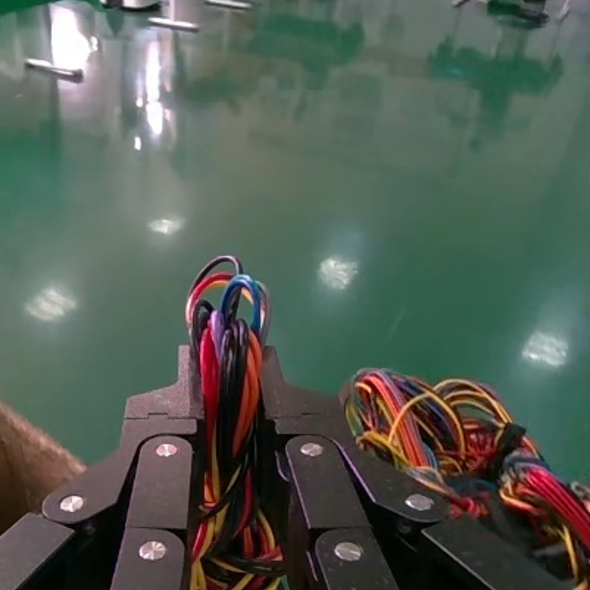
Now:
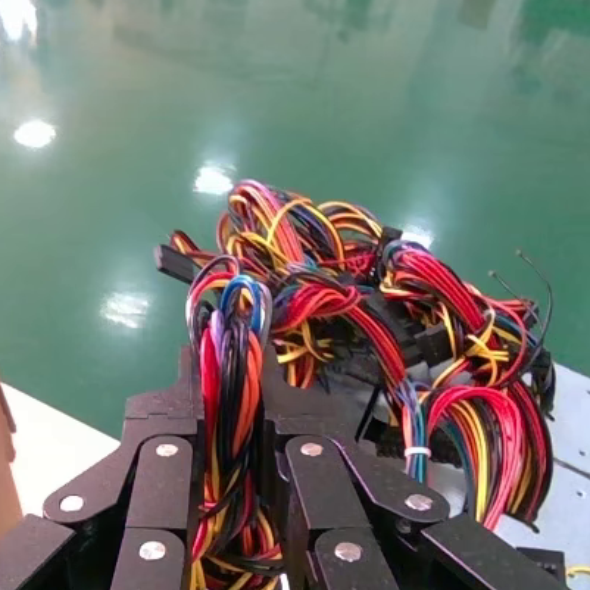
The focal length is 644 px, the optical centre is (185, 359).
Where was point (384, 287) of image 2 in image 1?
[504, 494]
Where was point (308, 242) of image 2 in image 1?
[429, 427]
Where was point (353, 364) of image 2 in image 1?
hidden
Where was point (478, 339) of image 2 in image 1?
out of view
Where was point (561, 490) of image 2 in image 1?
out of view
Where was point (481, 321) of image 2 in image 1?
out of view
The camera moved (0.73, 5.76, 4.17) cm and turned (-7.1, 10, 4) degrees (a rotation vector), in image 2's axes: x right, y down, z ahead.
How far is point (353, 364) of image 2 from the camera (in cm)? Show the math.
In image 1: hidden, so can't triangulate
Depth ~ 36.2 cm
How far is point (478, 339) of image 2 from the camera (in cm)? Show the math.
In image 1: out of view, so can't triangulate
Depth ~ 32.9 cm
